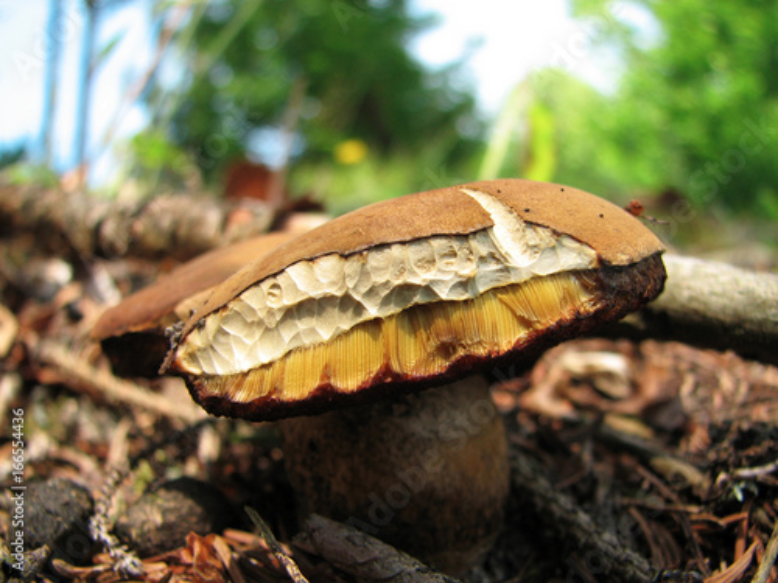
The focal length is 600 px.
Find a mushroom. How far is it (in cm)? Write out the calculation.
Position in the image: (408, 342)
Opposite edges: (212, 412), (632, 216)
Size in the image = sqrt((632 - 212)**2 + (412 - 216)**2) = 463 px
True size ~ 9.0 cm
Depth = focal length * true size / size in the image = 600 * 9.0 / 463 = 11.7 cm
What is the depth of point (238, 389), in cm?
11.6
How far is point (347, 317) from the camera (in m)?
0.113
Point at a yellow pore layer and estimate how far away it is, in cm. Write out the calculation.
Position in the image: (416, 341)
Opposite edges: (210, 394), (593, 291)
Size in the image = sqrt((593 - 210)**2 + (394 - 291)**2) = 397 px
True size ~ 7.5 cm
Depth = focal length * true size / size in the image = 600 * 7.5 / 397 = 11.3 cm
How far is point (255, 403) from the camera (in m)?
0.115
